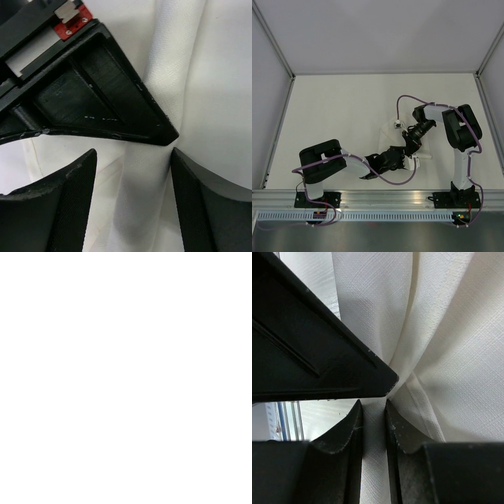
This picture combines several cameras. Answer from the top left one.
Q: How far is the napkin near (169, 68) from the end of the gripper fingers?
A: 6.4 cm
